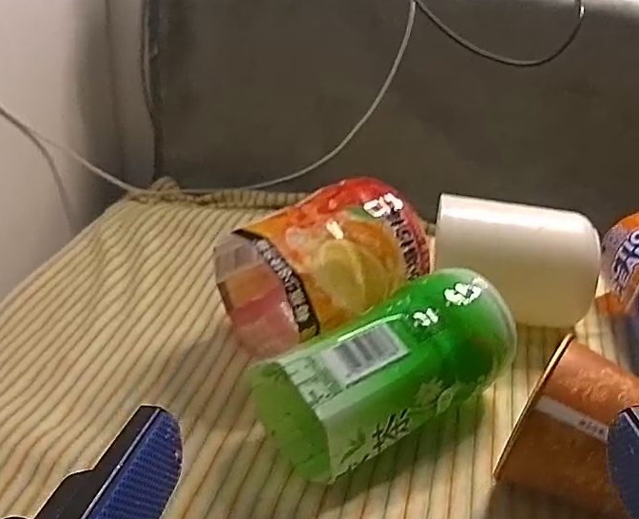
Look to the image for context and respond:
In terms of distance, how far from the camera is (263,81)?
18.55 inches

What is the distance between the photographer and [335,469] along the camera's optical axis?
0.726ft

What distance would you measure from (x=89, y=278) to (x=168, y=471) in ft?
1.006

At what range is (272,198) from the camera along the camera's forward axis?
0.490 m

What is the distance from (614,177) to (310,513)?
0.362 meters

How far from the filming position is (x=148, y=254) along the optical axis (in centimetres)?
41.3

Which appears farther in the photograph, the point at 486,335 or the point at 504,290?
the point at 504,290

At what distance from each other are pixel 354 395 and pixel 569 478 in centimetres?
9.0

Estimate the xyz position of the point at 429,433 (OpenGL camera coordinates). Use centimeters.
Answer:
(5.1, -8.4, -26.9)

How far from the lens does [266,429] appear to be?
261 millimetres

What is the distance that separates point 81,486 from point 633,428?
9.7cm

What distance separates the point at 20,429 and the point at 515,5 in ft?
1.414

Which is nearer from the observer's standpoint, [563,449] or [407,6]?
[563,449]

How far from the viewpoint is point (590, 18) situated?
0.384m

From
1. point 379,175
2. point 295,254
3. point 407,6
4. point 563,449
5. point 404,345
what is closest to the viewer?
point 563,449

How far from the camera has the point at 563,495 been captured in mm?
206

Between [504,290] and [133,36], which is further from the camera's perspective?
[133,36]

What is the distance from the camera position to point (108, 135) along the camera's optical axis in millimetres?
535

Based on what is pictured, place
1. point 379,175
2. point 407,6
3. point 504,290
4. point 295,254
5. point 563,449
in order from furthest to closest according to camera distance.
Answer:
point 379,175
point 407,6
point 504,290
point 295,254
point 563,449

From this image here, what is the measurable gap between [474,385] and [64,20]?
0.426 metres

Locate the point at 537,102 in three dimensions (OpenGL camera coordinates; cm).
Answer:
(16.7, 12.3, -42.1)

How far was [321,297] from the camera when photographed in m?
0.275

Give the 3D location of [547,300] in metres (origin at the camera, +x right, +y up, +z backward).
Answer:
(0.127, -0.024, -0.311)
